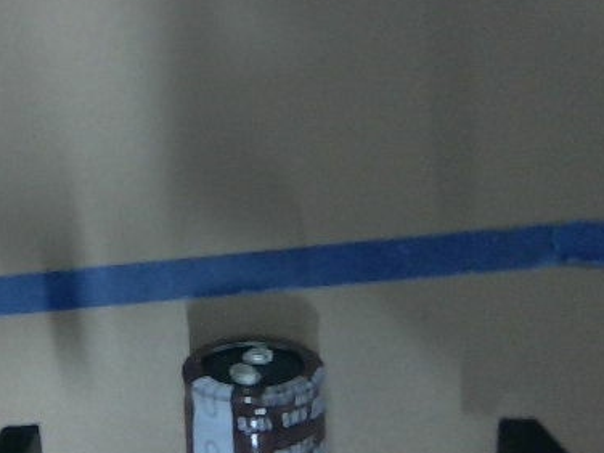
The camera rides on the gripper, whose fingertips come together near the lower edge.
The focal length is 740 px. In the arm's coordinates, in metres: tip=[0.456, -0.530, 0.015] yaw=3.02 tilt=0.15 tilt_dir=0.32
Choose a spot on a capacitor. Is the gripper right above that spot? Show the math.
Capacitor: at (256, 400)
Where the gripper would land: (262, 438)
Offset right in the image ≈ -0.001 m
Offset up in the image ≈ 0.015 m
Image right, in the arm's axes = (cos(yaw), sin(yaw)) = (cos(3.02), sin(3.02)) = (-0.993, 0.121)
Image up, in the arm's axes = (-sin(yaw), cos(yaw)) = (-0.121, -0.993)
Move = offset right × image right + offset up × image up = -0.001 × (-0.993, 0.121) + 0.015 × (-0.121, -0.993) = (-0.001, -0.015) m
Target = tip + move = (0.456, -0.530) + (-0.001, -0.015) = (0.455, -0.545) m
Distance to move = √((-0.001)² + (-0.015)²) = 0.015 m
Lined up (within 0.02 m)? 0.015 < 0.02, so yes
